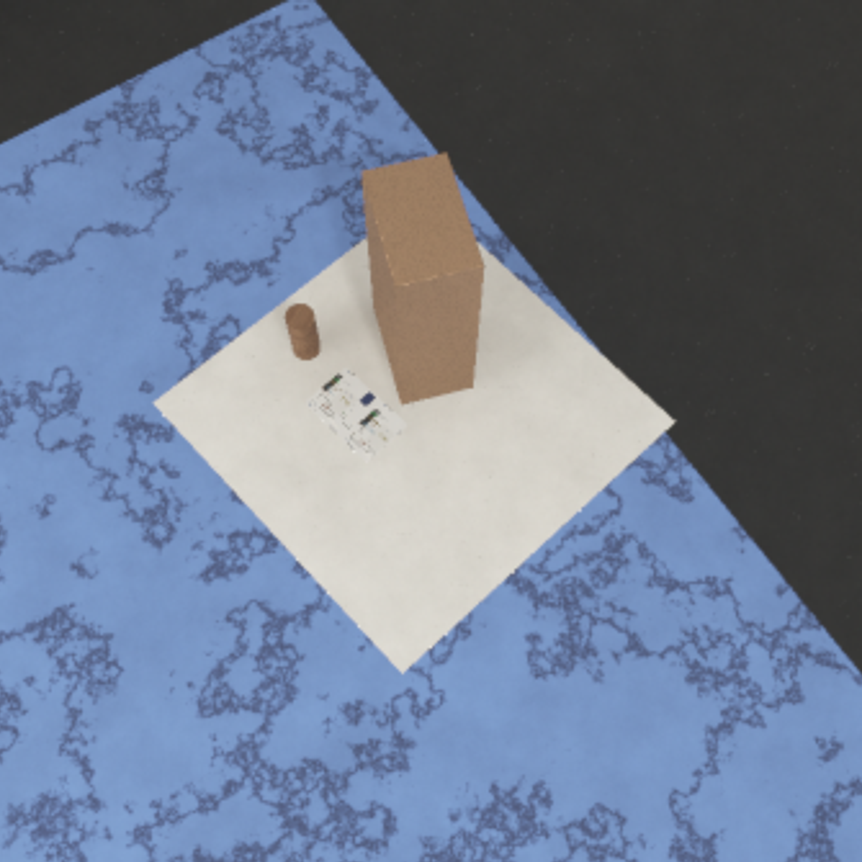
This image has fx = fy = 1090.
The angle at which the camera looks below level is 67°.
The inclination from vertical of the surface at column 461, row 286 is 0°.
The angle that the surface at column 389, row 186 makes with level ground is 0°.
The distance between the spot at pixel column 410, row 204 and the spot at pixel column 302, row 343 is 8.4 inches.
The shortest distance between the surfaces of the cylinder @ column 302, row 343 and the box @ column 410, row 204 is 2.3 inches.
